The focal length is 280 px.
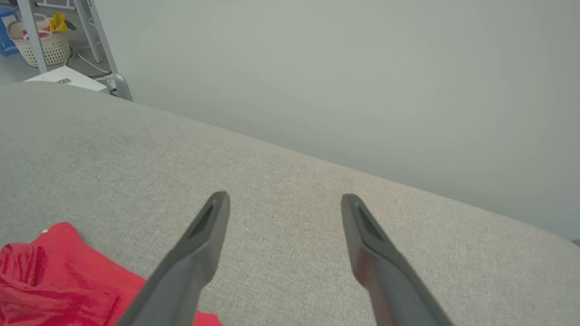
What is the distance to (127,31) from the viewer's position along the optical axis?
0.692 metres

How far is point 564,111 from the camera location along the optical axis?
43.1 centimetres

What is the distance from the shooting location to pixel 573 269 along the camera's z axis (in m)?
0.351

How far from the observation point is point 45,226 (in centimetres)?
29.3

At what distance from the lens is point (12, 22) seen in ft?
4.470

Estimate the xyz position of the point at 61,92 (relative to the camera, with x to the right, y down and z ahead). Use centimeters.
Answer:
(-44.6, -13.9, 52.2)

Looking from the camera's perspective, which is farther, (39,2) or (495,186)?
(39,2)

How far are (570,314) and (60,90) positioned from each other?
0.853 metres

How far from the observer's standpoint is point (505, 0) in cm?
38.2

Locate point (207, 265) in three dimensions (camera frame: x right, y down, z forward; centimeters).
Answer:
(-2.5, 3.1, 8.4)

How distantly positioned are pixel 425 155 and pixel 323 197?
0.296 metres

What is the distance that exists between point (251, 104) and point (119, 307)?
51.8 cm

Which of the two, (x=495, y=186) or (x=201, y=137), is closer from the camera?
(x=201, y=137)

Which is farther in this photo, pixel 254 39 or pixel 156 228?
pixel 254 39

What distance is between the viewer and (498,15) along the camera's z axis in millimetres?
395

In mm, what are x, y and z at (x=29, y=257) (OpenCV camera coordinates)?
(-233, 85, 230)

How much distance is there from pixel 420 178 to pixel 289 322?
459 mm

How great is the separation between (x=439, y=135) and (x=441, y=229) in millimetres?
229

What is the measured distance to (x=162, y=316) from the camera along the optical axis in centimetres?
6.1

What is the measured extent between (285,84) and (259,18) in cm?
13.2

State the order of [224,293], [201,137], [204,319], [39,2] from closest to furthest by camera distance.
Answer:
[204,319], [224,293], [201,137], [39,2]

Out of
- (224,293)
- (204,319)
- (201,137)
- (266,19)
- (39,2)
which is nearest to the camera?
(204,319)

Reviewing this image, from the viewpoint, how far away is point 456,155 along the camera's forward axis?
0.542 metres
